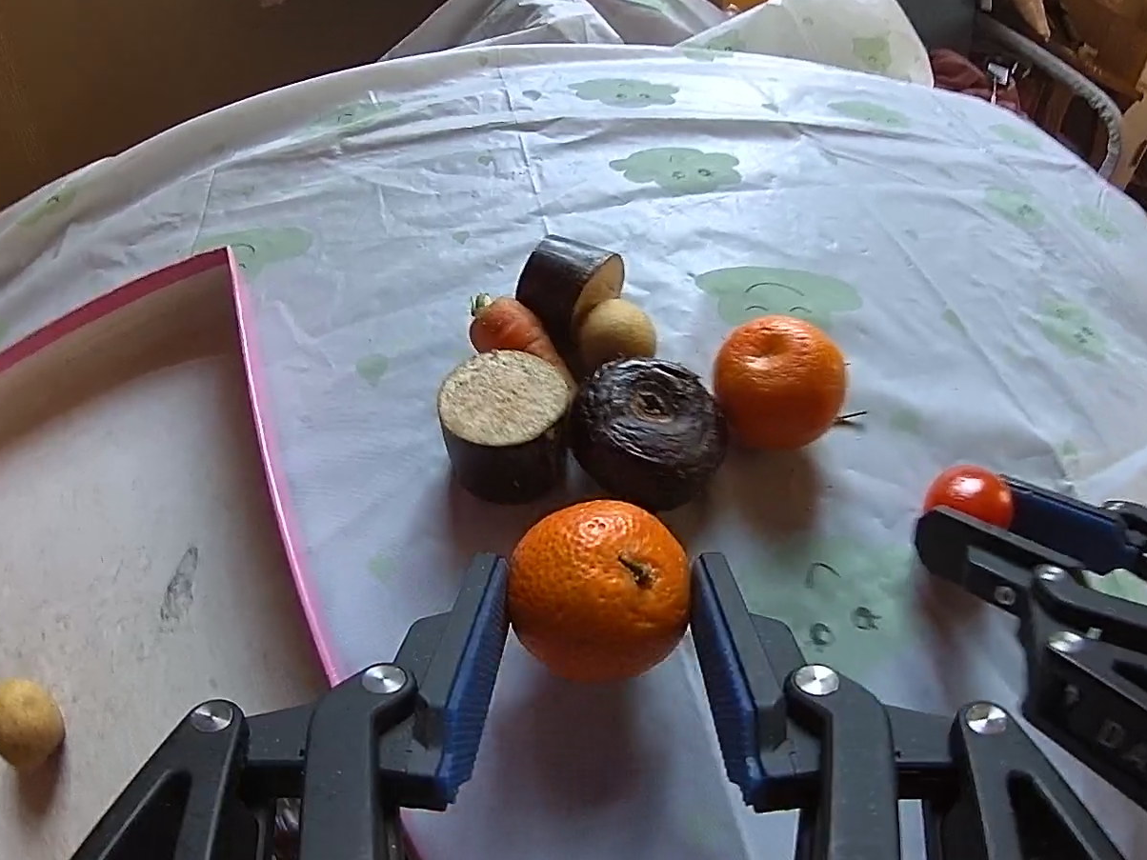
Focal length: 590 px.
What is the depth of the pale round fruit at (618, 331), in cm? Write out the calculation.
Physical size ≈ 2.4 cm
Endpoints: (577, 342), (652, 323)
Apparent size = √((652 - 577)² + (342 - 323)²) = 77 px
Depth = focal length × physical size / apparent size = 590 × 2.4 / 77 = 18.4 cm
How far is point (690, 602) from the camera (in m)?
0.113
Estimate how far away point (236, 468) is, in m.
0.155
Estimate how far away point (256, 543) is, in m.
0.141
